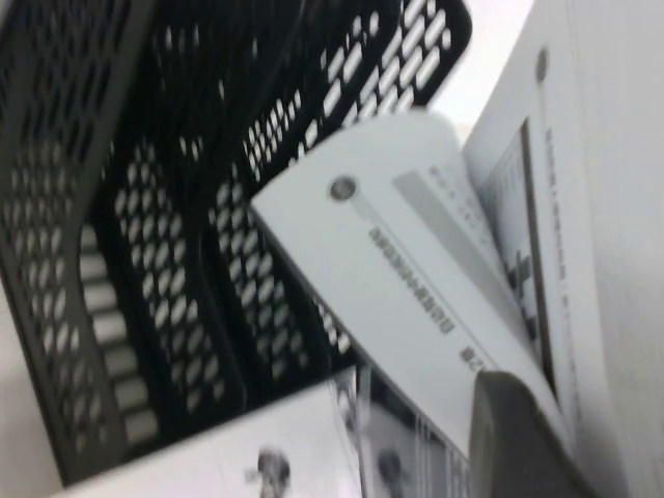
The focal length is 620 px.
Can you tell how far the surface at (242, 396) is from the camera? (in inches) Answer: Maybe 17.6 inches.
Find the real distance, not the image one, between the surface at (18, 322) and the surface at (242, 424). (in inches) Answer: Roughly 6.5 inches in a straight line.
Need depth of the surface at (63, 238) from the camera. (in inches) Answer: That's 13.5 inches.
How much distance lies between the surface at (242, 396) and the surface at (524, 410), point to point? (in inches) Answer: Looks like 14.7 inches.
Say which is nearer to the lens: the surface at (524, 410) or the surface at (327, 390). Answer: The surface at (524, 410), by the look of it.
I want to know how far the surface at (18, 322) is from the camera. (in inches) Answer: Somewhere near 16.6 inches.
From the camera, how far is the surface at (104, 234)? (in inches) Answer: Roughly 17.9 inches.
